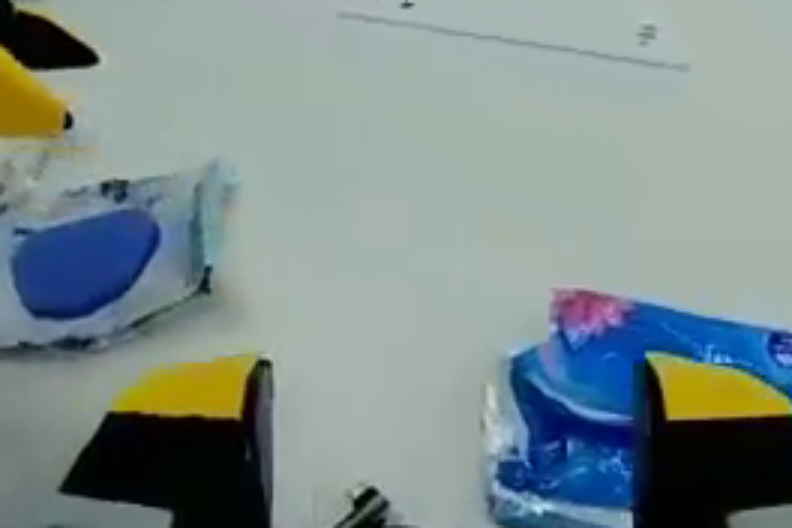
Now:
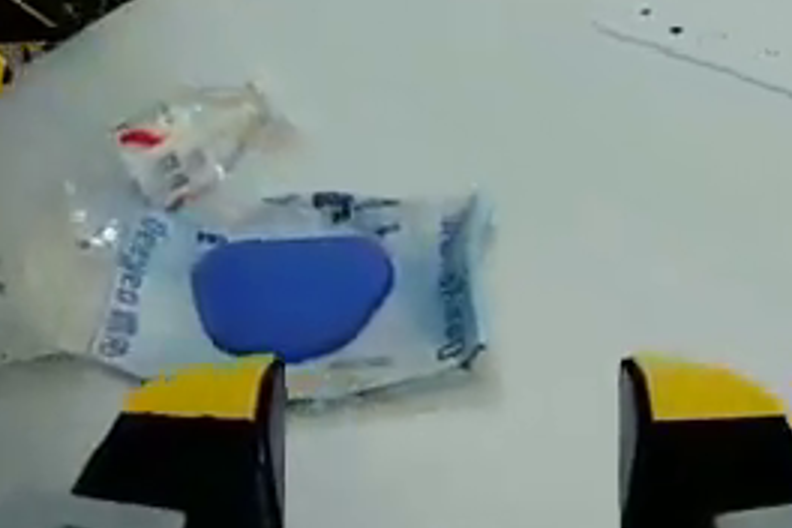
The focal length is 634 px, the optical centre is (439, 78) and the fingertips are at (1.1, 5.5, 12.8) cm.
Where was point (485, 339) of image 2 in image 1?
[211, 263]
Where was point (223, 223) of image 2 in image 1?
[33, 218]
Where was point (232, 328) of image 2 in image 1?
[42, 297]
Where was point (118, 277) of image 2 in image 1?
out of view
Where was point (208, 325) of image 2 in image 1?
[25, 299]
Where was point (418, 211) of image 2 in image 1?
[178, 182]
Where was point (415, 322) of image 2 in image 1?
[173, 265]
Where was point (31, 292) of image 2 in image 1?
out of view
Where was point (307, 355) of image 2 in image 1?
[96, 305]
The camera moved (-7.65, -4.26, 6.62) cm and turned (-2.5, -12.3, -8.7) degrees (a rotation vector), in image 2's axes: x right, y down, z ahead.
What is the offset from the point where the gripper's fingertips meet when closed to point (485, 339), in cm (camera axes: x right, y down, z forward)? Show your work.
Match in image 1: (211, 263)
Lens distortion: too large to triangulate
Depth by eye ≈ 24.2 cm
Right of the camera ≈ 1.9 cm
Down from the camera ≈ 10.6 cm
From the fingertips = (right, down, depth) - fingertips = (1.9, 10.6, 24.2) - (1.1, 5.5, 12.8) = (0.8, 5.1, 11.4) cm
Between the fingers? no
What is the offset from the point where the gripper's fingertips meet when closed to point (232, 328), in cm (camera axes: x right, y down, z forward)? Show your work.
Match in image 1: (42, 297)
Lens distortion: large, but it has little effect on this depth
Without the rotation = (42, 297) rotated by (2.5, 12.3, 8.7) degrees = (192, 200)
Parallax in y = 200 - 328 = -128 px
Pixels from centre = 200 - 78 = 122 px
Depth = (focal length × move down - pixels from centre × move ahead) / parallax = (634 × (-4.26) - 122 × 6.62) / (-128) = (-2700.84 - 807.64) / (-128) = -3508.48 / (-128) = 27.4 cm
Right of the camera ≈ -9.9 cm
Down from the camera ≈ 11.9 cm
From the fingertips = (right, down, depth) - fingertips = (-9.9, 11.9, 27.4) - (1.1, 5.5, 12.8) = (-11.0, 6.4, 14.6) cm
Between the fingers? no
